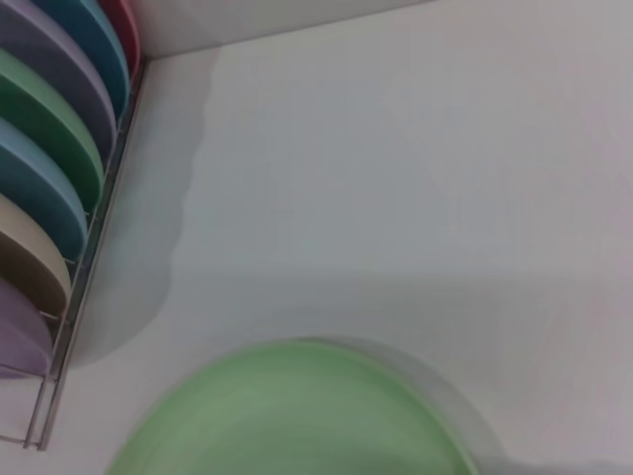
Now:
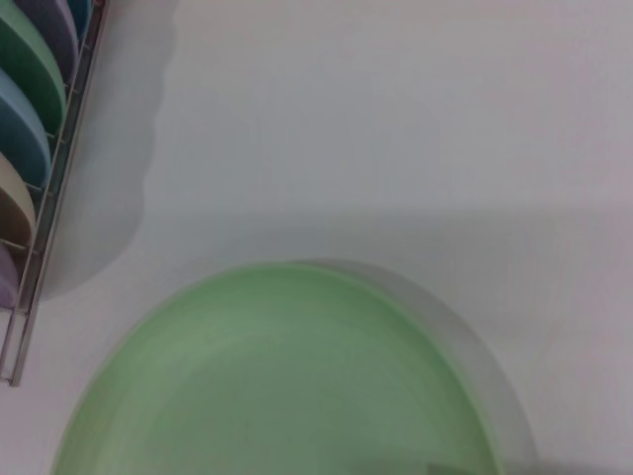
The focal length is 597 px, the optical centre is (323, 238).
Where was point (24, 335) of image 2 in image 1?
[53, 402]
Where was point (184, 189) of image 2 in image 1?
[209, 263]
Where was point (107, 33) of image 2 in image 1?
[140, 118]
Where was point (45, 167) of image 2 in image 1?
[81, 242]
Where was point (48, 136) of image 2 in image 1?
[85, 213]
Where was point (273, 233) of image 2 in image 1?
[292, 305]
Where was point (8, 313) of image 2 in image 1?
[39, 380]
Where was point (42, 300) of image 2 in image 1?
[70, 368]
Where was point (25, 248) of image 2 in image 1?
[58, 319]
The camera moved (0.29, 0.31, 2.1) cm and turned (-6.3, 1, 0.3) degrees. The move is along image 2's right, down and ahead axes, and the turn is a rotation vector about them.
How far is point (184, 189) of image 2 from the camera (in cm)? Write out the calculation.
Same point in image 1: (209, 263)
Lens distortion: small
Without the rotation = (209, 263) rotated by (6.3, -1, -0.3) degrees = (198, 198)
Disparity in x = 198 - 184 = 14 px
Pixels from centre = 198 - 323 = -125 px
Depth = (focal length * move right - pixels from centre * move ahead) / disparity = (597 * 0.29 - (-125) * 2.1) / 14 = (173.13 - (-262.5)) / 14 = 435.63 / 14 = 31.1 cm
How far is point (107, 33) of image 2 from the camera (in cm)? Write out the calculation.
Same point in image 1: (140, 118)
Lens distortion: small
Without the rotation = (140, 118) rotated by (6.3, -1, -0.3) degrees = (122, 48)
Disparity in x = 122 - 107 = 15 px
Pixels from centre = 122 - 323 = -201 px
Depth = (focal length * move right - pixels from centre * move ahead) / disparity = (597 * 0.29 - (-201) * 2.1) / 15 = (173.13 - (-422.1)) / 15 = 595.23 / 15 = 39.7 cm
